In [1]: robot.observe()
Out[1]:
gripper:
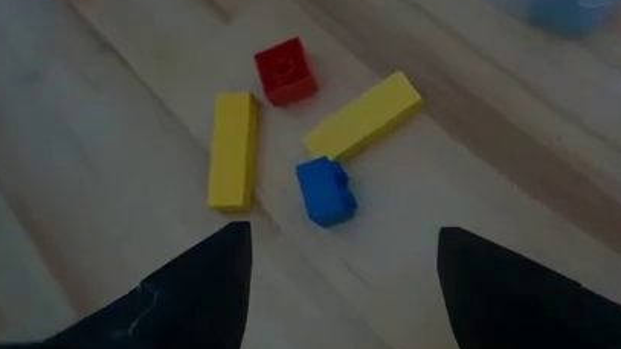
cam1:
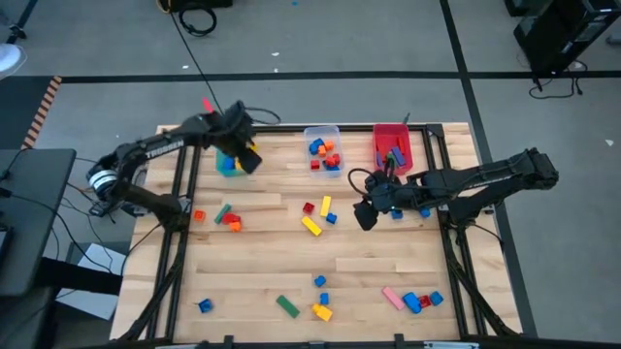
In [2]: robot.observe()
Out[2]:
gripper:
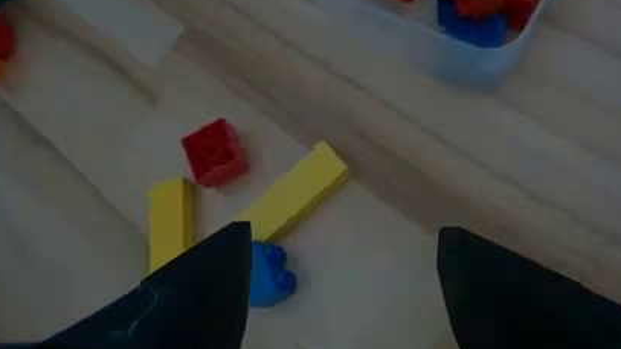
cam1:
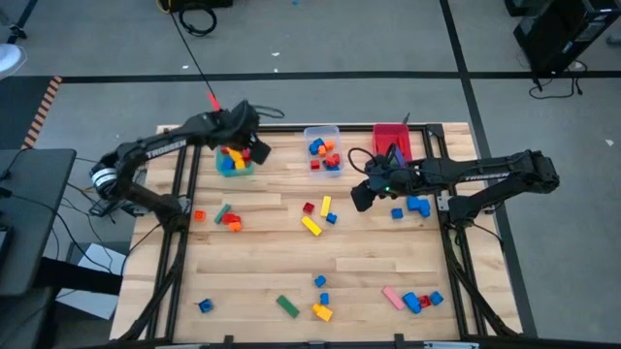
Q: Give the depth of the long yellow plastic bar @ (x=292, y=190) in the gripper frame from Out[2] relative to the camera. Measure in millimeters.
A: It's about 295 millimeters away.
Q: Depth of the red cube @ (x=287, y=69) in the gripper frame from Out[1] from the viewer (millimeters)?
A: That's 312 millimeters.
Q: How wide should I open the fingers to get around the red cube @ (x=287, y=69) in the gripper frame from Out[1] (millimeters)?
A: roughly 32 millimeters
